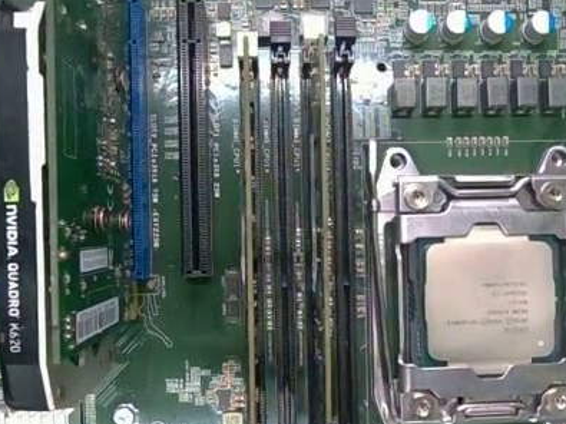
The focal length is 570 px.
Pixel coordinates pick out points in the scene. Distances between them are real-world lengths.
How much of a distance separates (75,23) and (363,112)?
96mm

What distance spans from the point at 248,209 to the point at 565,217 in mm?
106

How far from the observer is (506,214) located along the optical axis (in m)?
0.186

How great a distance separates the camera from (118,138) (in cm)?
16.5

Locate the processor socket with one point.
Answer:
(489, 300)

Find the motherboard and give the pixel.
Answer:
(175, 416)

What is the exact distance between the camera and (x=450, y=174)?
193 mm

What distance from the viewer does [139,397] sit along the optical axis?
0.615 feet

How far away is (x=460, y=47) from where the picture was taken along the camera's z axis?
0.195m

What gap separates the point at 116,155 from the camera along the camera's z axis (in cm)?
16.3

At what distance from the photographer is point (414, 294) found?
18.6 centimetres

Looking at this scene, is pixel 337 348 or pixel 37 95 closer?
pixel 37 95

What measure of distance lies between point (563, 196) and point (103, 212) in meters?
0.146

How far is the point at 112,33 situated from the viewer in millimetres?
163

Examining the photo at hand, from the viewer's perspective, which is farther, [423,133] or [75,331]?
[423,133]

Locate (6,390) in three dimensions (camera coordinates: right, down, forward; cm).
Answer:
(-6.0, 3.9, 12.2)

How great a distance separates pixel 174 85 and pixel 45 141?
77 mm

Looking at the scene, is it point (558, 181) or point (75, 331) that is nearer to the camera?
point (75, 331)

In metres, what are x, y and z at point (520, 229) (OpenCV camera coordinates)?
(0.079, 0.006, 0.185)
